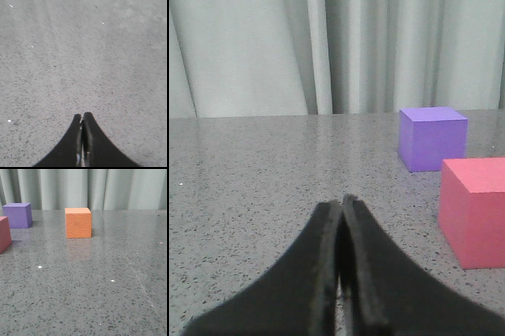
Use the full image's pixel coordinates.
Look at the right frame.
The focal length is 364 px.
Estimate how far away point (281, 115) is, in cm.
66.3
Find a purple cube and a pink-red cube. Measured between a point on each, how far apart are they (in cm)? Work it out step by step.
Purple cube: pixel (431, 138), depth ~ 39.9 cm
Pink-red cube: pixel (497, 211), depth ~ 24.0 cm
Offset across the image ~ 4.9 cm
Depth offset = 39.9 - 24.0 = 15.9 cm
Straight-line distance = sqrt(offset across the image**2 + depth offset**2) = sqrt(4.9**2 + 15.9**2) = 16.6 cm
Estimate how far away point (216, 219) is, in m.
0.323
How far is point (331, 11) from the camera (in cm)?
63.2
